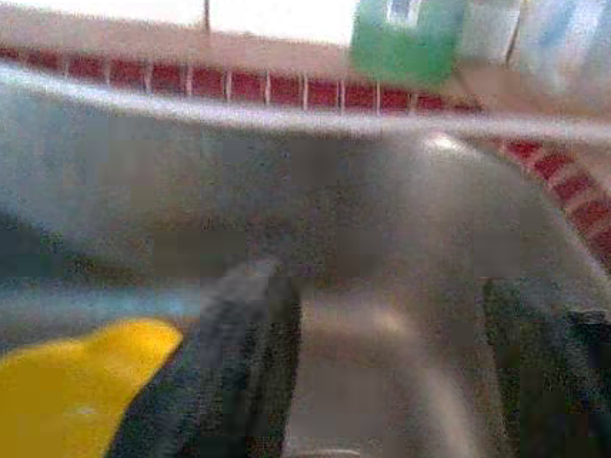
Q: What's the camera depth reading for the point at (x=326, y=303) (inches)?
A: 13.0 inches
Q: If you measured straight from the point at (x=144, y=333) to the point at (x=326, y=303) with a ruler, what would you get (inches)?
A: 4.2 inches
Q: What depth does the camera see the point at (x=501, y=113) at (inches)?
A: 11.9 inches
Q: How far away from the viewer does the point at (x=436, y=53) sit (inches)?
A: 12.0 inches
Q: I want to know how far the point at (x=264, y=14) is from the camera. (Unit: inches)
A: 13.3 inches
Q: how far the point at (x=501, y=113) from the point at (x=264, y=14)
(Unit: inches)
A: 5.8 inches
